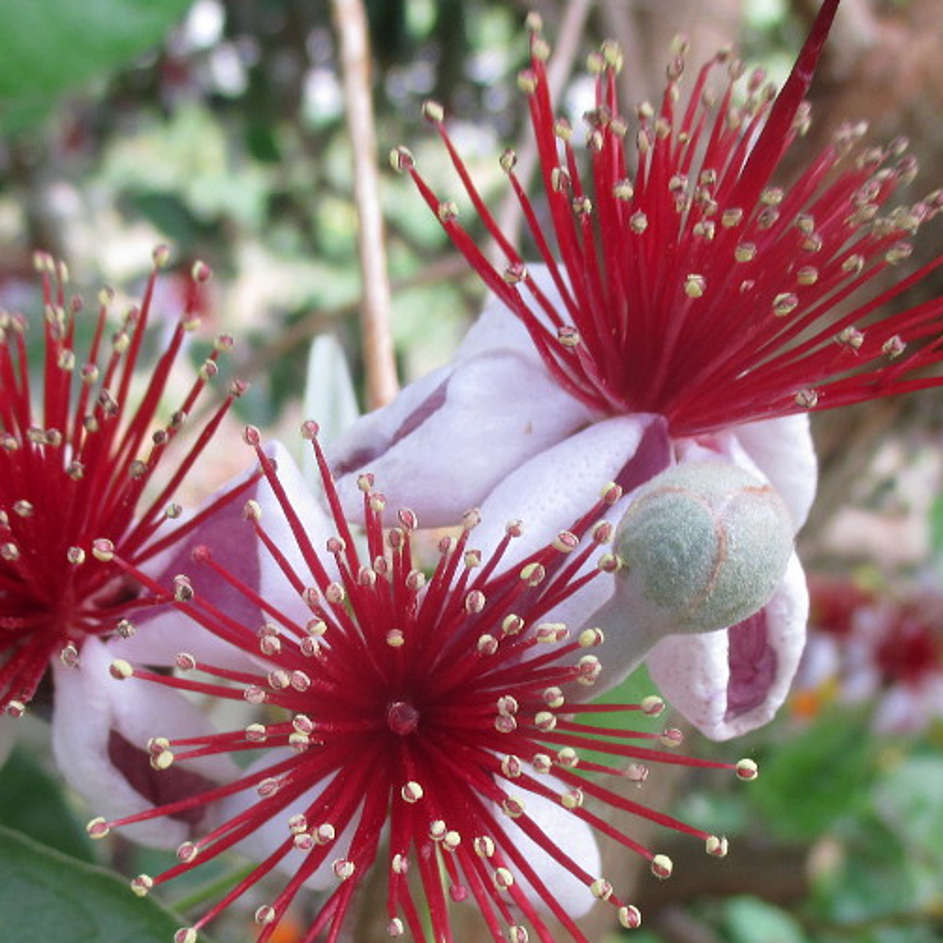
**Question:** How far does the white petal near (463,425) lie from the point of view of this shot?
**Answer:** around 11.5 cm

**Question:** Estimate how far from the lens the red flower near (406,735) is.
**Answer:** around 12.3 cm

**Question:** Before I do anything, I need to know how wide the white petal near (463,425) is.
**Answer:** around 0.9 cm

